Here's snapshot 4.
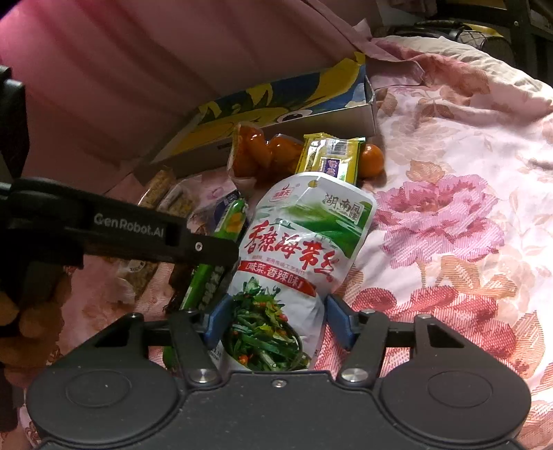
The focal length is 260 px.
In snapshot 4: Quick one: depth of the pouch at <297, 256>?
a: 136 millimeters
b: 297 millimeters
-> a: 136 millimeters
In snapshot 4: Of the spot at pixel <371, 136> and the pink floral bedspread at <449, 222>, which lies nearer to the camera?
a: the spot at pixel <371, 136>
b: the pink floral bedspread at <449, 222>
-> b: the pink floral bedspread at <449, 222>
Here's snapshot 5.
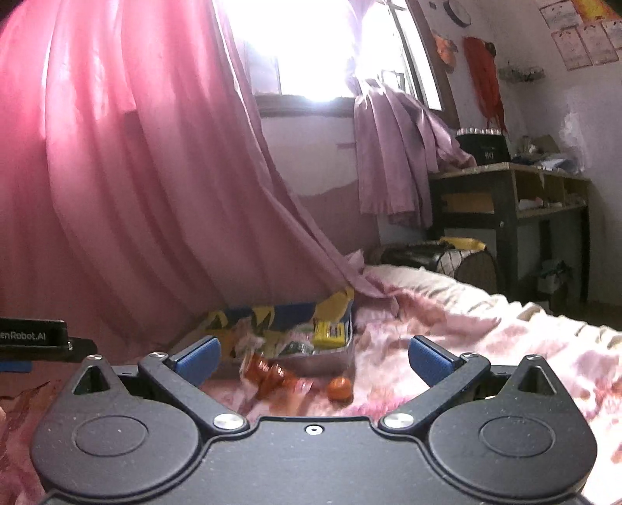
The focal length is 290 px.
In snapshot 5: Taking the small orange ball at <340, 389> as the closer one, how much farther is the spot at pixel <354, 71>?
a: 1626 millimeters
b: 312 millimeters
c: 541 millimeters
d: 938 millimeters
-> c: 541 millimeters
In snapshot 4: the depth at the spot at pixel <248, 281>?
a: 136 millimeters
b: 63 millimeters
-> a: 136 millimeters
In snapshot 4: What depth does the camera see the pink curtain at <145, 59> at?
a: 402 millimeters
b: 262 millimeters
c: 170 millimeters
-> a: 402 millimeters
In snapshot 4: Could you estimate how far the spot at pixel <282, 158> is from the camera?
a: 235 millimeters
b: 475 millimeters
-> a: 235 millimeters
